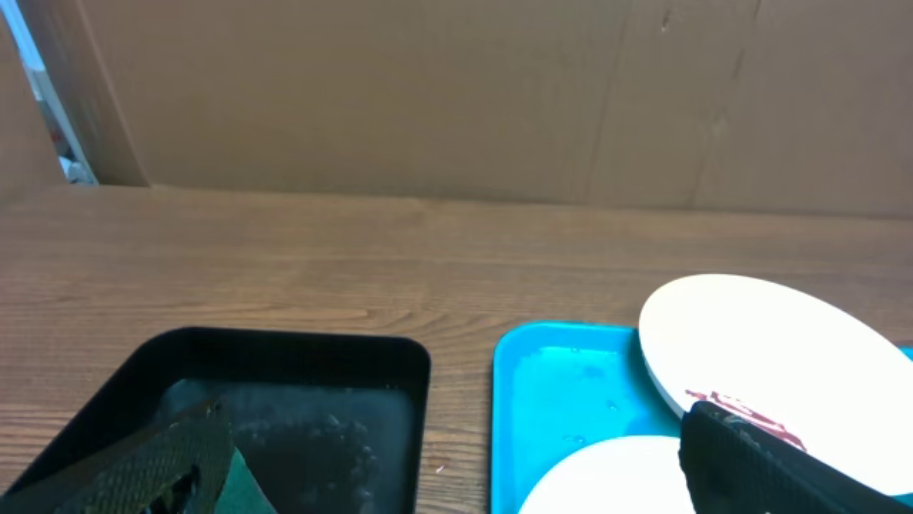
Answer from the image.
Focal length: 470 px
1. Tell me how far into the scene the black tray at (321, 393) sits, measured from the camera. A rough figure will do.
32 cm
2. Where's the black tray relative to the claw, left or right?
left
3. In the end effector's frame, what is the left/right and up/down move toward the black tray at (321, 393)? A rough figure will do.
left: 9 cm, then down: 15 cm
